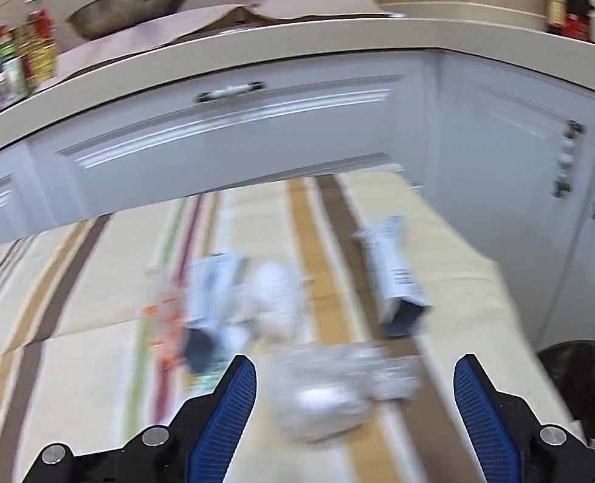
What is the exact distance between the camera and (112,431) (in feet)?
0.62

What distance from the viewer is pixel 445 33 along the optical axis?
58.9cm

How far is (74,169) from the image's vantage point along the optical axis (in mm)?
598

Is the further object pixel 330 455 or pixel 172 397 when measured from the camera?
pixel 172 397

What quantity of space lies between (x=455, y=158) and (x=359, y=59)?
284 mm

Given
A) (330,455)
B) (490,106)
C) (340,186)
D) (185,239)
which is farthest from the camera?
(490,106)

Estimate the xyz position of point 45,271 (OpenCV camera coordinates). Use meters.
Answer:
(-0.290, 0.027, 0.356)

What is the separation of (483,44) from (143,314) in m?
0.61

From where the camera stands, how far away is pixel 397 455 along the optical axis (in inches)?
6.27

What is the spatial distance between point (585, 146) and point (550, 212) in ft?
0.44

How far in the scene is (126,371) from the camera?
0.749ft

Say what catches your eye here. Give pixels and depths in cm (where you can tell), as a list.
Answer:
- metal bowl (130, 7): 61.9 cm
- flat white packet (209, 296): 23.0 cm
- striped tablecloth (51, 363): 24.1 cm
- beige counter (295, 47): 57.9 cm
- crumpled clear plastic wrapper (337, 393)
- orange wrapper (164, 326): 23.5 cm

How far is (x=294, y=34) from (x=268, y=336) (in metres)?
0.53

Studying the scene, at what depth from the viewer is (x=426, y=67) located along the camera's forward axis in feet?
2.19

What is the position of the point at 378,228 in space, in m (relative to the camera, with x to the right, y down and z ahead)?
(0.060, -0.010, 0.276)

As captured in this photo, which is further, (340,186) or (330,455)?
(340,186)

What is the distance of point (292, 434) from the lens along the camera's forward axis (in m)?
0.18

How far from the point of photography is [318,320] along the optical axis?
24.6 cm
